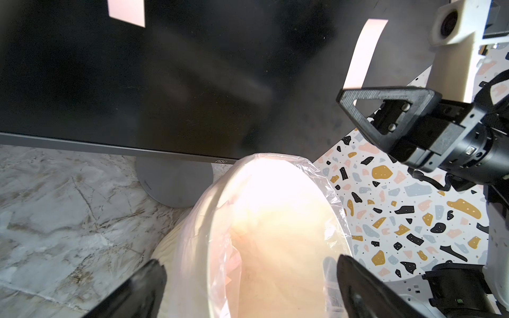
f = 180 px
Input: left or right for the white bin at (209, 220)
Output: Hmm, left.
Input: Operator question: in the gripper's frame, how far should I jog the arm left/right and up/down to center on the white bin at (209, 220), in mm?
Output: Move the gripper 37 mm left and 22 mm down.
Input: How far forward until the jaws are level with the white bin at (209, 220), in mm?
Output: About 55 mm, forward only.
